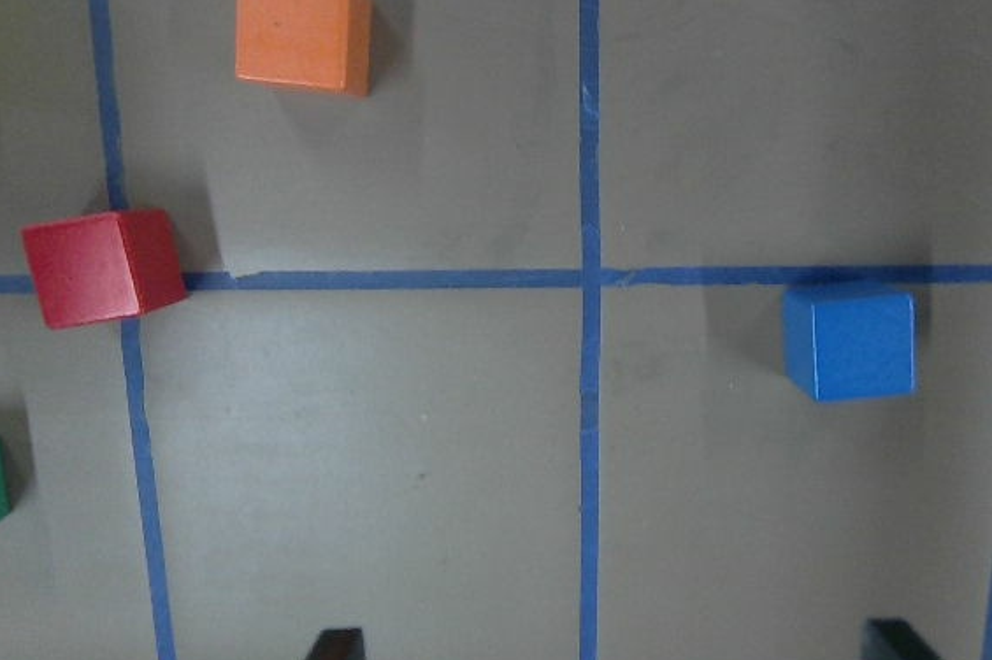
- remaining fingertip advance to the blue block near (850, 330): 234 millimeters
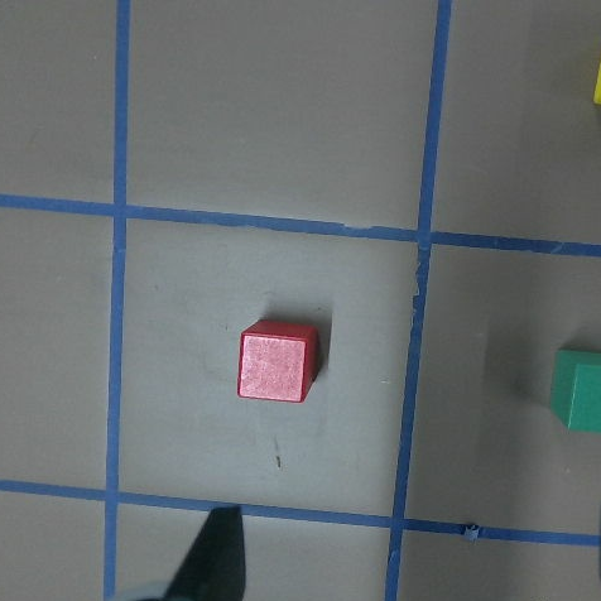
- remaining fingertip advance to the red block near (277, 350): 255 millimeters
